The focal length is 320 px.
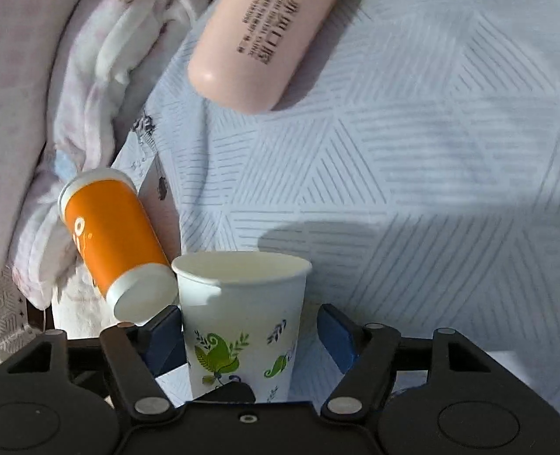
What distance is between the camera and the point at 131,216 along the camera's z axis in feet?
0.85

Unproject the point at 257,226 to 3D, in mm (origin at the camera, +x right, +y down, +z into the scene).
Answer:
(-14, -1, 199)

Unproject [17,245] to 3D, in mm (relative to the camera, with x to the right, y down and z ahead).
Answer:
(-418, 25, 398)

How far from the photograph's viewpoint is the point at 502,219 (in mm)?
107

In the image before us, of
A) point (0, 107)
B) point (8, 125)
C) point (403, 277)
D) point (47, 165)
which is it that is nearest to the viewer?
point (403, 277)

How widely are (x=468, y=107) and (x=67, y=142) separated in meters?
0.39

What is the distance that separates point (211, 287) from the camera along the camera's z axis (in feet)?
0.36

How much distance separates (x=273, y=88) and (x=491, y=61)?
0.12m

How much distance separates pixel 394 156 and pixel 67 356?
148 millimetres

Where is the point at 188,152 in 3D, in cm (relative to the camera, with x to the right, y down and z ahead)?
(-7.4, -6.2, 25.7)

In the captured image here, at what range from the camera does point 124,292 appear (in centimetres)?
21.2

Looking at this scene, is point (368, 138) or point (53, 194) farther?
point (53, 194)

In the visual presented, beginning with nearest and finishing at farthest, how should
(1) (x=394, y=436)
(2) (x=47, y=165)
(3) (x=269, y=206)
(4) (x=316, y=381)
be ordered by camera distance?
1. (1) (x=394, y=436)
2. (4) (x=316, y=381)
3. (3) (x=269, y=206)
4. (2) (x=47, y=165)

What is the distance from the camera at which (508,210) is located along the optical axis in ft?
0.35

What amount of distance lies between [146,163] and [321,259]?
23.6 centimetres

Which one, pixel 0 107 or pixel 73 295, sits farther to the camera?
pixel 73 295

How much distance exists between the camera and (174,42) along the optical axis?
275mm

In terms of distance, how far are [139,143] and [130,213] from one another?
0.332ft

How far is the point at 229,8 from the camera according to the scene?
0.472 ft

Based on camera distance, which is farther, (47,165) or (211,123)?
(47,165)

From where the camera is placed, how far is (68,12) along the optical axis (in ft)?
0.75

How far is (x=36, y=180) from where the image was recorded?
37.0 cm

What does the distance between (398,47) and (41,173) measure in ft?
1.50
